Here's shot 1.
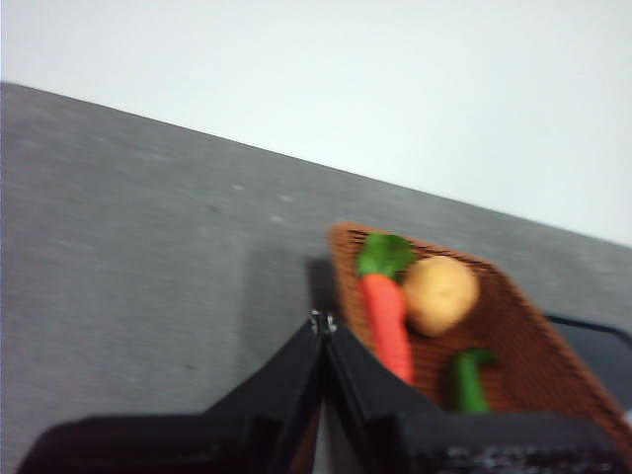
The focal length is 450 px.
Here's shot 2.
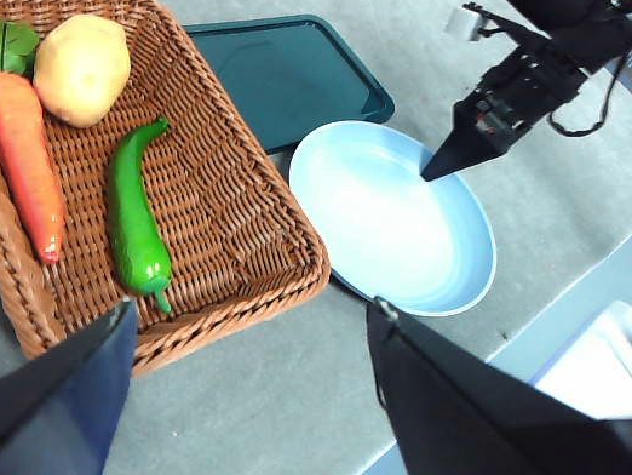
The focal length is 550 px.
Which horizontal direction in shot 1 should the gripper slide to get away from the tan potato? left
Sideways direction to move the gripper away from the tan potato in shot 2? right
